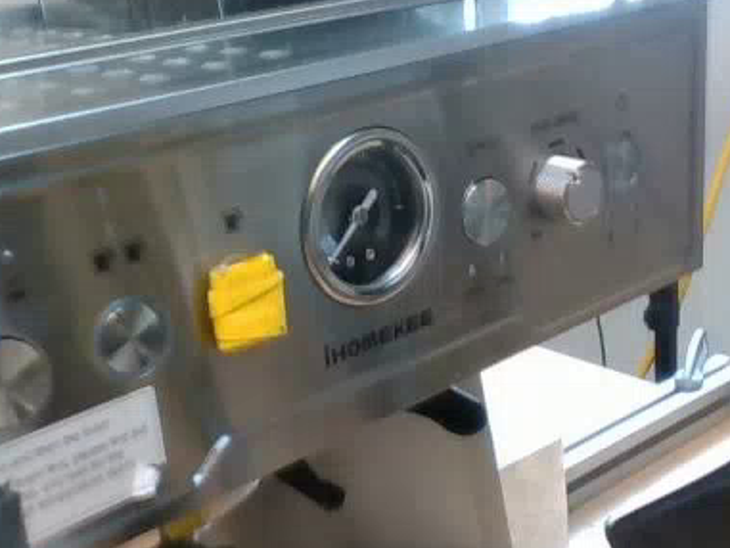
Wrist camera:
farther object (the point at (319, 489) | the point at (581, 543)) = point at (581, 543)
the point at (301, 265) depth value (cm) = 29.4
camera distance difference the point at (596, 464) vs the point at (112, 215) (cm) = 46.2
